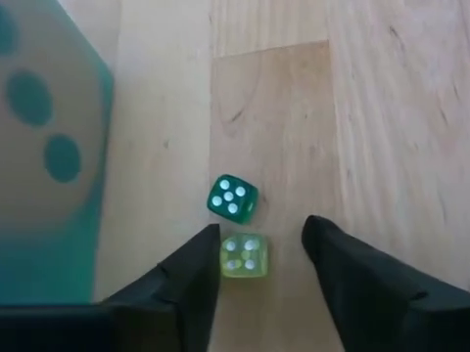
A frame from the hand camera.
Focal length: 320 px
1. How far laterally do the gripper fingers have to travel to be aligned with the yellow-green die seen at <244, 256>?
Left: 8 mm
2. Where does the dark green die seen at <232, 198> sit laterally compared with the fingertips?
Left: 12 mm
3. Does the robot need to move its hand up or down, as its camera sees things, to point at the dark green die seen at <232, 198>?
Up
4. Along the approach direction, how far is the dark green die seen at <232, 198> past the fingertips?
6 mm
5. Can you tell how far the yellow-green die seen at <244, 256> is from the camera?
107 mm
